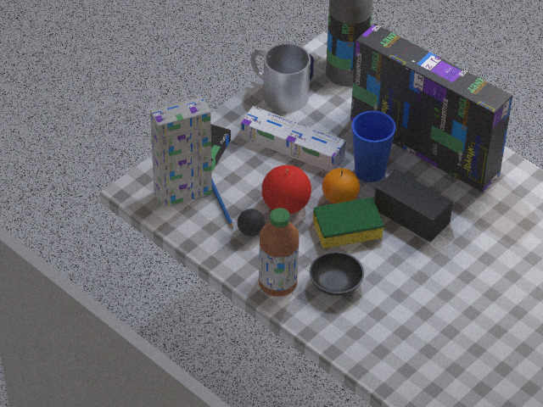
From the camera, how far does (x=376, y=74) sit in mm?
2998

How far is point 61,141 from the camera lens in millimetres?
4031

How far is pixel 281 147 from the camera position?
304.9cm

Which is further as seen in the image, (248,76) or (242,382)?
(248,76)

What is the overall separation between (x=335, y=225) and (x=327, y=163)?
0.154m

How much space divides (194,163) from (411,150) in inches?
15.63

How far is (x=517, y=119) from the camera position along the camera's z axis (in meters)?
4.103

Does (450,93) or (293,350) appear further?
(293,350)

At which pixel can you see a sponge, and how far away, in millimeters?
[348, 222], 2910 millimeters

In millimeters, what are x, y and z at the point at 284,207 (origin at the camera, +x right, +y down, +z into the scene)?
(22, 6, 2920)

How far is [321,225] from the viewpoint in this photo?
2.904 metres

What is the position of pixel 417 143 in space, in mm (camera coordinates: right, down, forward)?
(252, -103, 3037)

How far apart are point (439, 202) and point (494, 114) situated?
0.172 meters

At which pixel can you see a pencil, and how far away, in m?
(221, 204), 2.967 m

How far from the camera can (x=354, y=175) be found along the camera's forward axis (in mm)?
2955

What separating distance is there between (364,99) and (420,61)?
0.155 meters

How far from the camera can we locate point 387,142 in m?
2.940

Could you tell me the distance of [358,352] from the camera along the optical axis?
276.8 centimetres
